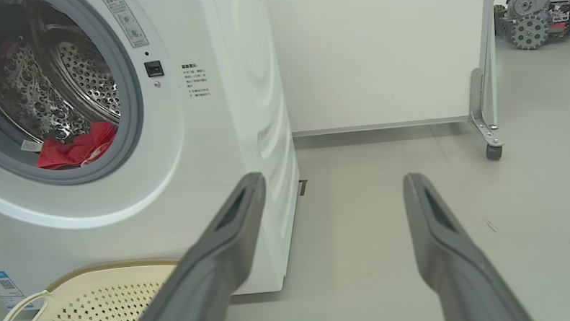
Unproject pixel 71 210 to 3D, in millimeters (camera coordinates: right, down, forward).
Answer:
(-368, 87, 648)

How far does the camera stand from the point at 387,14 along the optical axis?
39.32 inches

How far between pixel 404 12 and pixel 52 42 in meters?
0.862

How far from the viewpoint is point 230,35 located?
551 mm

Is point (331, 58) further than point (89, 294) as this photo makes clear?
Yes

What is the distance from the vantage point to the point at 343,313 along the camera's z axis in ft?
2.138

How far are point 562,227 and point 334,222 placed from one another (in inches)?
20.60

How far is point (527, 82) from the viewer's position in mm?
1517

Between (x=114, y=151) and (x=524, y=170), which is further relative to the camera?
(x=524, y=170)

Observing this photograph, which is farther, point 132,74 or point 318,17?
point 318,17

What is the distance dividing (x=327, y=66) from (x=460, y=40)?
398 millimetres

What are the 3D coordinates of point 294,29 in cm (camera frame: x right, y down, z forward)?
(2.8, -37.5, 103.9)

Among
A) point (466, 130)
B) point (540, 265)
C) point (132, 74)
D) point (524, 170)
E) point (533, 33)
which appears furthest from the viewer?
point (533, 33)

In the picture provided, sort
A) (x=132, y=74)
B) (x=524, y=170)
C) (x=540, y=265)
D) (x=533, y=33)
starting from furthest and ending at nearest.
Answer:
(x=533, y=33), (x=524, y=170), (x=540, y=265), (x=132, y=74)

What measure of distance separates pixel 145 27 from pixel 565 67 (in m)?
1.915

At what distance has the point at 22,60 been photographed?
741 mm

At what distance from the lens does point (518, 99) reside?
4.476 ft

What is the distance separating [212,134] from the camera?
539 millimetres

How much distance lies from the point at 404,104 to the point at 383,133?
0.647 feet

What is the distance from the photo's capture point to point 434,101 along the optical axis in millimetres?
1119

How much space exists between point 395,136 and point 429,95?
20.8cm

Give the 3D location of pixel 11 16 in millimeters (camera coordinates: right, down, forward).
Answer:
(-499, -262, 698)

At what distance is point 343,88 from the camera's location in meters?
1.114
